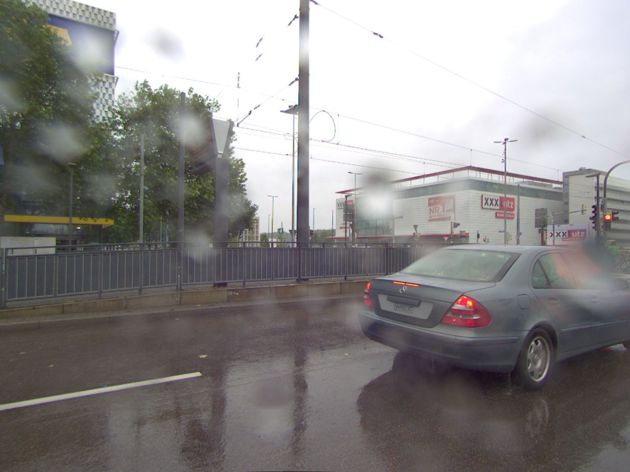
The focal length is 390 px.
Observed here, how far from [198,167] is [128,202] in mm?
31083

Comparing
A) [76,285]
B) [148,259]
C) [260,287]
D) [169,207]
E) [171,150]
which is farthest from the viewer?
[169,207]

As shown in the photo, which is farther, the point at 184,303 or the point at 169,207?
the point at 169,207

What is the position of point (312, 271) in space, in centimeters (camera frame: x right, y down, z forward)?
(-8, 85, 951)

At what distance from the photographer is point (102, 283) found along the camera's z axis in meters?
6.88

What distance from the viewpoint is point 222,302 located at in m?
7.90

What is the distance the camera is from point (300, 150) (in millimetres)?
9835

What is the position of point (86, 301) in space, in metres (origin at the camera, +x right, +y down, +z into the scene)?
(-4.03, 1.12, 6.61)

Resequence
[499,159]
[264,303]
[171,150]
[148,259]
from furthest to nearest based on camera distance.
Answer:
[499,159]
[171,150]
[264,303]
[148,259]

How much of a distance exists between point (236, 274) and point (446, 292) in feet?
18.3

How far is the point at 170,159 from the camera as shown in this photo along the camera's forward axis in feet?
117

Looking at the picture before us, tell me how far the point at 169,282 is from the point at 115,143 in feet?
113

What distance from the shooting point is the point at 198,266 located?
7.84 m

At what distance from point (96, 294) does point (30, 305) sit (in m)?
1.00

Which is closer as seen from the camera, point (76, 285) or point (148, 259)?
point (76, 285)

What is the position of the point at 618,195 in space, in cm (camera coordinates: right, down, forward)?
(1562, -201, 2095)

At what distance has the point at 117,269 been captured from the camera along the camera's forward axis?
6.98m

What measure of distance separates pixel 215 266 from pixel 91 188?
27227 millimetres

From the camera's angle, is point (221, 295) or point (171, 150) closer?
point (221, 295)

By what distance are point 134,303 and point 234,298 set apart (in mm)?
2000

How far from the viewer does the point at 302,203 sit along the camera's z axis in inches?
383

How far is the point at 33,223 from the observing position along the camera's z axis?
4654 centimetres

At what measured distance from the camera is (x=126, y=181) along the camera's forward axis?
1327 inches
